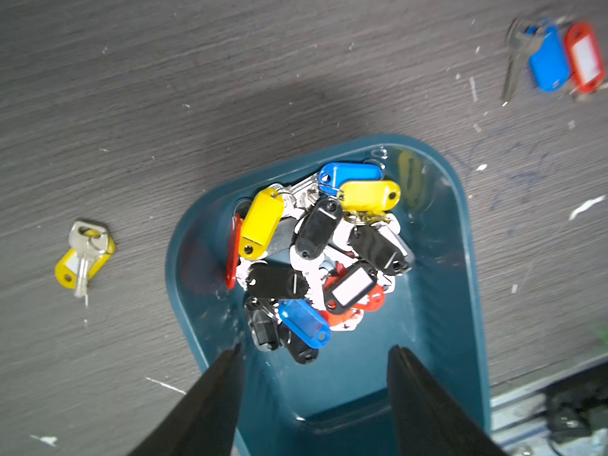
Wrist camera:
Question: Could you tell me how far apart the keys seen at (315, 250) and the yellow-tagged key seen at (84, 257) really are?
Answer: 6.4 in.

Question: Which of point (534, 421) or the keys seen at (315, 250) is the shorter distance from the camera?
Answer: The keys seen at (315, 250).

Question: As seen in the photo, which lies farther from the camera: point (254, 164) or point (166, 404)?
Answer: Point (166, 404).

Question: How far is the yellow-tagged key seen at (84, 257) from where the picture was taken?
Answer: 7.2 in.

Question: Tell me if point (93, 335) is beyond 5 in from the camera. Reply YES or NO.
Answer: YES.

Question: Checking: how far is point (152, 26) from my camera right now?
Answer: 6.2 in.

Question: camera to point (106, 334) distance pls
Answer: 8.0 in.

